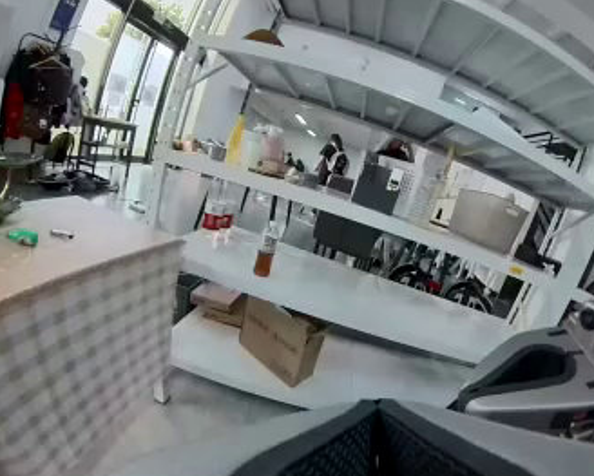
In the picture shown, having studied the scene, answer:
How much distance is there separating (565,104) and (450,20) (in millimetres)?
697

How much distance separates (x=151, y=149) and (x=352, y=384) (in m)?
5.973

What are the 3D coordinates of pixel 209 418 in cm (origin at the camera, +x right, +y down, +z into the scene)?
(-43.1, 77.8, 109.9)

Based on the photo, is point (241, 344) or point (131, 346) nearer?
point (131, 346)

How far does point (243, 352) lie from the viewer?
1.341 metres

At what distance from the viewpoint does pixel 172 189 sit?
409.2 cm

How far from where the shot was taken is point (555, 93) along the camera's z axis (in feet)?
2.735

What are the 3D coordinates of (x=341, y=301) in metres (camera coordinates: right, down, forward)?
(0.168, 0.250, 1.055)

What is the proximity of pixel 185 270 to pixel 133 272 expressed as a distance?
0.306 metres

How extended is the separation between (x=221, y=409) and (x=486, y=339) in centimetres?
126.3

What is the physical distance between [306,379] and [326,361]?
20.1 centimetres

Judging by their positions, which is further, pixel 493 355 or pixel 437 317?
pixel 437 317

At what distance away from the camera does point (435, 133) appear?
1.084 metres

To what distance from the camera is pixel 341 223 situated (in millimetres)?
1603

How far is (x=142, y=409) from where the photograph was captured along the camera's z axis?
105.5 cm

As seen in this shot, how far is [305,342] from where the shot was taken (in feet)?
3.523

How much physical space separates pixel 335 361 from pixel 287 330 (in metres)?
0.480

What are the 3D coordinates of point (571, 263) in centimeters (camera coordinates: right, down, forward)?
(162.4, 11.5, 111.5)

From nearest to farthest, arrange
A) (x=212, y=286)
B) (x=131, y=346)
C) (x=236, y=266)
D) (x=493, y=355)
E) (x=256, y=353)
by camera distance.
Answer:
(x=493, y=355)
(x=131, y=346)
(x=236, y=266)
(x=256, y=353)
(x=212, y=286)

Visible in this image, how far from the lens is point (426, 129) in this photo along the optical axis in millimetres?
1107

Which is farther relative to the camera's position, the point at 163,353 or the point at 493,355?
the point at 163,353

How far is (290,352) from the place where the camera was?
113.7cm

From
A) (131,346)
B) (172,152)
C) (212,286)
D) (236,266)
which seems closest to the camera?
(131,346)
